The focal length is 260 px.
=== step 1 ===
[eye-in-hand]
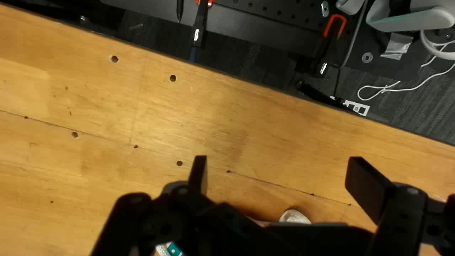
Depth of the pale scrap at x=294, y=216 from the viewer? 42.1 cm
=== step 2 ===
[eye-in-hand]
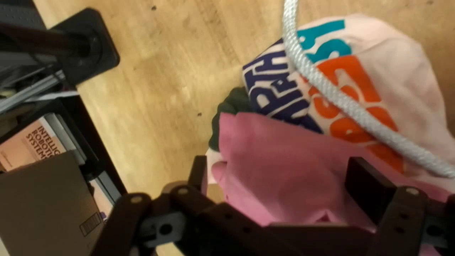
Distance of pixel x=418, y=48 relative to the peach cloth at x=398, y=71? 4.2 cm
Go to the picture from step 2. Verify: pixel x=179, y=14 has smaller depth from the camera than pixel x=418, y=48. nope
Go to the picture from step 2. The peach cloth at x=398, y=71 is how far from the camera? 22.1 cm
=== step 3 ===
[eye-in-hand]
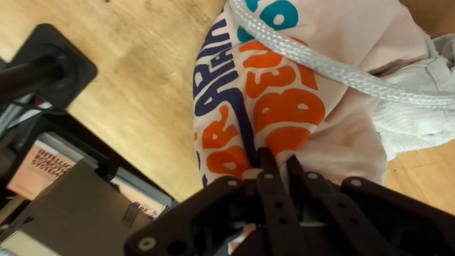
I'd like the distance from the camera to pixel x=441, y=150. 35.5 cm
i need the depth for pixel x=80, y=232 67.1 cm
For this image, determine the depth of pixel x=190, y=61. 30.8 cm
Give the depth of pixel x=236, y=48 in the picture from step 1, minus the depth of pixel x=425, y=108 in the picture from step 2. 101.5 cm
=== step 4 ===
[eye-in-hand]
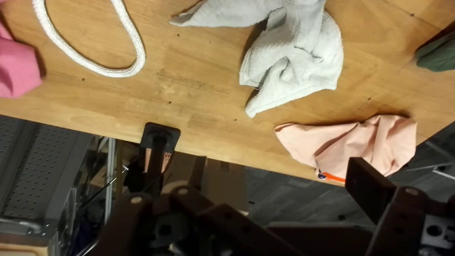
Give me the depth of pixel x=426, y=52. 42.4 cm
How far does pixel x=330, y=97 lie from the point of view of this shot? 50.9 cm
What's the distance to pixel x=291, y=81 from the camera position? 42.6 cm
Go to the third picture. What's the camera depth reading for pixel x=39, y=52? 29.6 cm
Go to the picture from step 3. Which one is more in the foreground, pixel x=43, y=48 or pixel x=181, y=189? pixel x=43, y=48
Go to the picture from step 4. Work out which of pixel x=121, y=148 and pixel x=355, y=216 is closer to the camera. pixel x=121, y=148
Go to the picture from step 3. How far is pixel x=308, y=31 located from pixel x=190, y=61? 14.9 cm
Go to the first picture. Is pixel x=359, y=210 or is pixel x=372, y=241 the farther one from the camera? pixel x=359, y=210
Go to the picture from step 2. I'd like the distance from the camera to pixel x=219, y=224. 8.6 cm
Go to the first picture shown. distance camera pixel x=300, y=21 44.3 cm
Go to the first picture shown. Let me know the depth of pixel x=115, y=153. 39.7 cm
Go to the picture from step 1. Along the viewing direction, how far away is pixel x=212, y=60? 124.7 cm
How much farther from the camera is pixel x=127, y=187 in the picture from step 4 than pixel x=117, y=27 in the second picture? 145.7 cm
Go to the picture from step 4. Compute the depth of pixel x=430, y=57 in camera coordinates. 42.0 cm
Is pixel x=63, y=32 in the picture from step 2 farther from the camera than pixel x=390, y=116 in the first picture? nope
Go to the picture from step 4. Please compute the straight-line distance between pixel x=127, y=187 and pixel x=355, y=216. 274.1 cm
